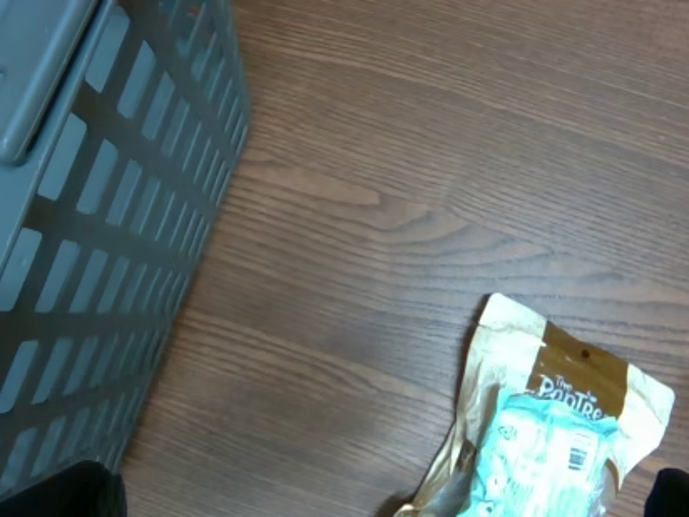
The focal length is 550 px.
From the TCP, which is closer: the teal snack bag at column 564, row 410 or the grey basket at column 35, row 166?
grey basket
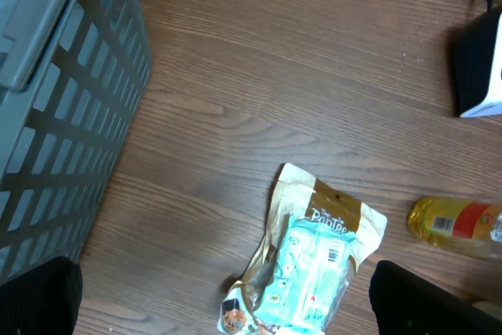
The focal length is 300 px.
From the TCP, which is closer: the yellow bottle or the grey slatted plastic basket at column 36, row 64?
grey slatted plastic basket
